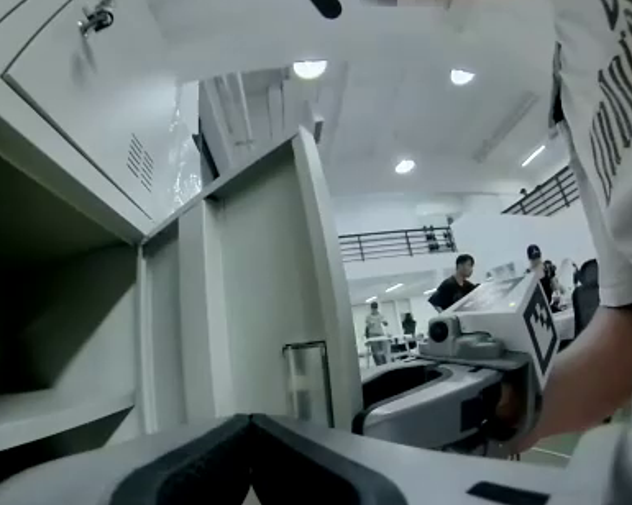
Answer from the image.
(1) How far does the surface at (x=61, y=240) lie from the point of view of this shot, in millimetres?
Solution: around 231 millimetres
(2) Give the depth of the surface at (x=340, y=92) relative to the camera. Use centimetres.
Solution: around 453.4 centimetres
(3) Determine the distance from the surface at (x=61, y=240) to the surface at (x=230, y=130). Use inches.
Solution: around 190.1 inches
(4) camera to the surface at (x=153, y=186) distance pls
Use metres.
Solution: around 0.313 metres
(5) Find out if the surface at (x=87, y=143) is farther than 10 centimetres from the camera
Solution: yes
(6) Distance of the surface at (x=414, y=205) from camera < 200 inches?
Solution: no
